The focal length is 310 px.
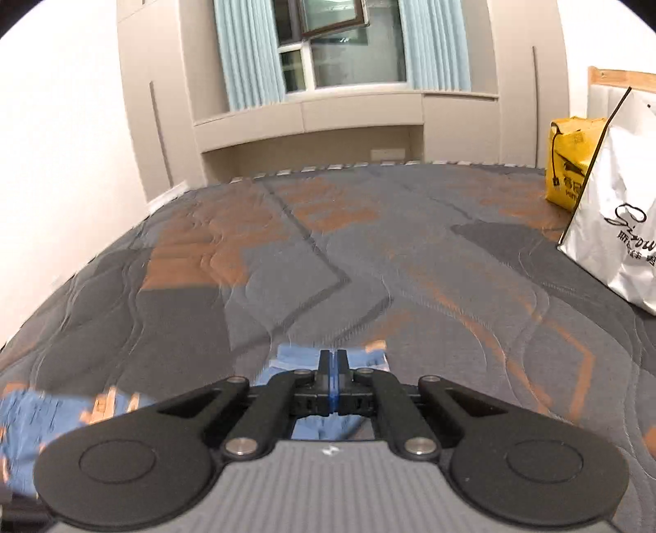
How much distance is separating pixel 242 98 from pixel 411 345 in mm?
2051

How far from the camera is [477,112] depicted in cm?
131.1

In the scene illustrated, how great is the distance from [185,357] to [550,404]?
417 mm

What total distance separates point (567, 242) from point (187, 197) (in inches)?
49.43

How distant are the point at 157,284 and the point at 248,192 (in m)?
0.56

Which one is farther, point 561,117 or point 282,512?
point 561,117

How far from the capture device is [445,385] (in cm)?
8.8

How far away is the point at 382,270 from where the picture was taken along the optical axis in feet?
1.54

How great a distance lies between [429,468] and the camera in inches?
1.85

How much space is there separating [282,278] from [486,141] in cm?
150.9

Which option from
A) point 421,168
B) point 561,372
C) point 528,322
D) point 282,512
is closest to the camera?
point 282,512

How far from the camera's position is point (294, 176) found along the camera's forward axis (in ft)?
3.61

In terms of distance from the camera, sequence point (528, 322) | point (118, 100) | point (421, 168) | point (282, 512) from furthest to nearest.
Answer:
point (118, 100) → point (421, 168) → point (528, 322) → point (282, 512)

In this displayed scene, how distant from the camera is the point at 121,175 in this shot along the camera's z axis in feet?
4.89

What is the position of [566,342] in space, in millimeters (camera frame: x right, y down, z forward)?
(278, 67, 283)

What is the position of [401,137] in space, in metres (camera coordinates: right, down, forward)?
(0.401, -0.889, 1.639)

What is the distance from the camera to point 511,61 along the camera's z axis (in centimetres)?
109.7

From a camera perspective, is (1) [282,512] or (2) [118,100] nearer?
(1) [282,512]

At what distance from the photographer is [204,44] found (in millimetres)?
1415

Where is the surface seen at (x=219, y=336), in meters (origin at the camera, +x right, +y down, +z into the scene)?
(-0.149, 0.064, 0.375)

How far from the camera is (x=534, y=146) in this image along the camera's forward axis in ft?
4.38

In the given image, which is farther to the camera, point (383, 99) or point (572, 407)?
point (383, 99)

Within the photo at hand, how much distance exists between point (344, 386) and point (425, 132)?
64.71 inches
